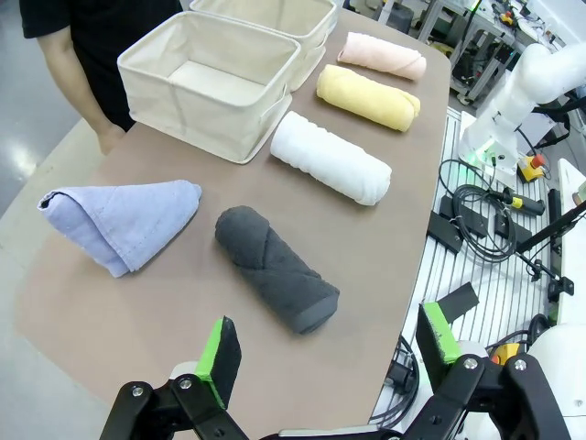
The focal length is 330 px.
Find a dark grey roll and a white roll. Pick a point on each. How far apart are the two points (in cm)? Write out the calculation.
Dark grey roll: at (294, 289), depth ≈ 42.7 cm
White roll: at (304, 146), depth ≈ 54.1 cm
Gap across the image ≈ 21.5 cm
Depth gap = 54.1 - 42.7 = 11.4 cm
Total distance = √(gap across the image² + depth gap²) = √(21.5² + 11.4²) = 24.3 cm
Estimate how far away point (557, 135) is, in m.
2.094
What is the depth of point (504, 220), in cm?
80.7
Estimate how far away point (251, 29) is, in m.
0.565
